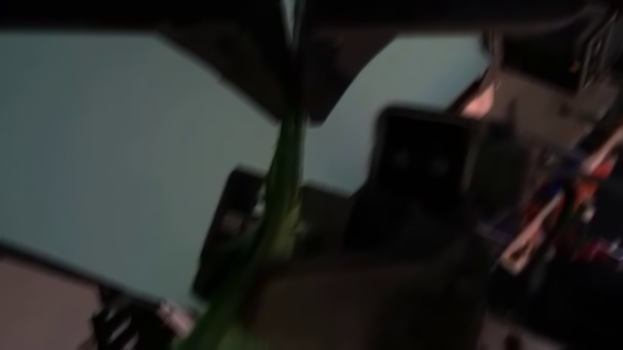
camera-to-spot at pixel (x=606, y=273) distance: 10.8 centimetres.
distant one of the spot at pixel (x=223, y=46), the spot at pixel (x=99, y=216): The spot at pixel (x=99, y=216).
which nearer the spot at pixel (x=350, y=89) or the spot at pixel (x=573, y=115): The spot at pixel (x=350, y=89).
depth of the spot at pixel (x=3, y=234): 37.0 centimetres.
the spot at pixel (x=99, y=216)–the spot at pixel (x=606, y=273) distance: 46.1 centimetres.
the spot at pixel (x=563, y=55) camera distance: 227.6 centimetres.
